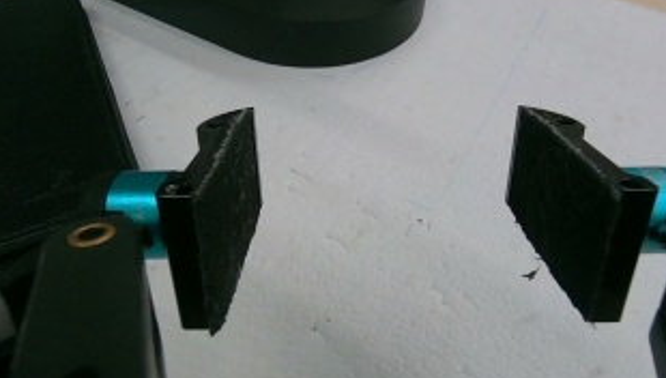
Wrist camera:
(1) How far does the camera sit from the surface at (84, 318)?
A) 58 mm
B) 22 mm
C) 35 mm
D) 13 mm
Solution: A
(2) The surface at (222, 310) and the surface at (84, 318): distance?
A) 51 mm
B) 34 mm
Solution: B
(3) Looking at this photo, what's the depth of the surface at (660, 183)?
A) 80 mm
B) 150 mm
Solution: A
(4) Next, the distance between the surface at (664, 37) and the surface at (542, 205).
A) 283 mm
B) 133 mm
Solution: A
(5) does the camera sit more than 47 mm from the surface at (542, 205)
A) No
B) Yes
Solution: B
(6) Okay, the surface at (222, 310) versus the surface at (664, 37): which one's closer to the camera?
A) the surface at (664, 37)
B) the surface at (222, 310)
Solution: B
(7) Compared with the surface at (548, 288), is the surface at (213, 5) closer to the camera?
A) No
B) Yes
Solution: A
(8) For the log: distance between the surface at (548, 288) and the surface at (213, 5)?
A) 326 mm
B) 216 mm
Solution: B
